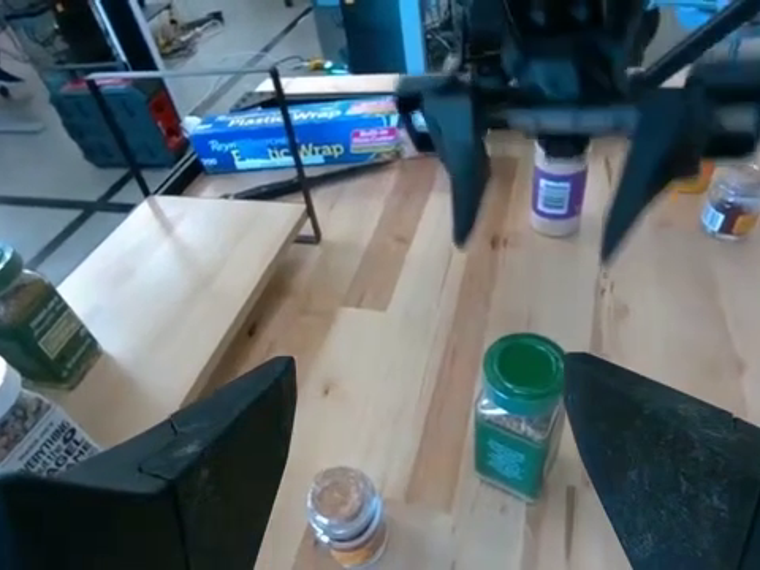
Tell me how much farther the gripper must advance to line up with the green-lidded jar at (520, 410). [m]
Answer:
~0.123 metres
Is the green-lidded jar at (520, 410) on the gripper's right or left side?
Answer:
right
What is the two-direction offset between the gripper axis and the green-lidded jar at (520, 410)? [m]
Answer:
right 0.061 metres / down 0.089 metres
